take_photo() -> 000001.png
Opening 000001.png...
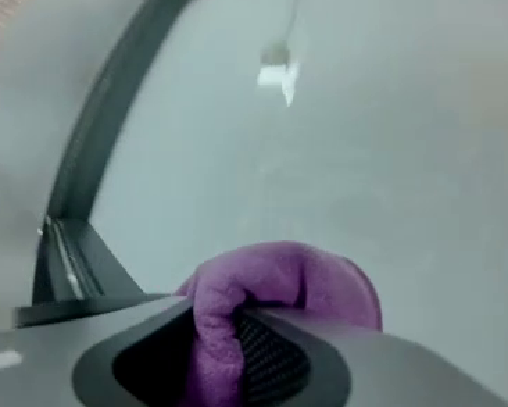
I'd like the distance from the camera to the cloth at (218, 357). Close to 8.5 centimeters.
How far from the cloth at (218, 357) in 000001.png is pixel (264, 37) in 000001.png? I'd say 32.9 centimeters.
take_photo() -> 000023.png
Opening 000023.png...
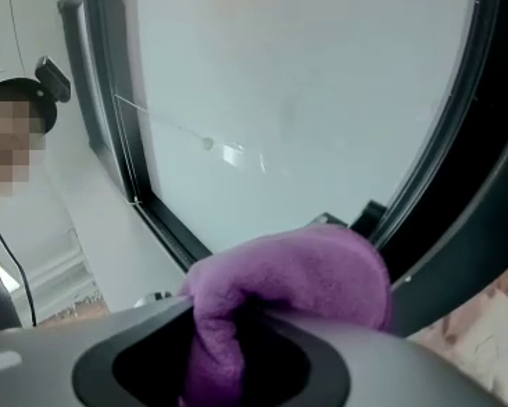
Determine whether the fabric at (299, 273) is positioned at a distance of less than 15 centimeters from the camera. Yep
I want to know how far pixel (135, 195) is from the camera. 77.3 centimeters or so.
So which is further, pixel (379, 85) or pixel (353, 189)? Pixel (353, 189).
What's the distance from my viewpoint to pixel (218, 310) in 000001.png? 9.0 centimeters.
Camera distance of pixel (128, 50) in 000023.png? It's 46.7 centimeters away.
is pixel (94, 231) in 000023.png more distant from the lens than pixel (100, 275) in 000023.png Yep
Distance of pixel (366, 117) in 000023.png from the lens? Approximately 23.0 centimeters.
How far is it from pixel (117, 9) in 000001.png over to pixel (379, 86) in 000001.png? My estimate is 65.6 centimeters.
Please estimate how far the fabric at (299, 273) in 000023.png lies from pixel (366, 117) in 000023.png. Roughly 21.9 centimeters.
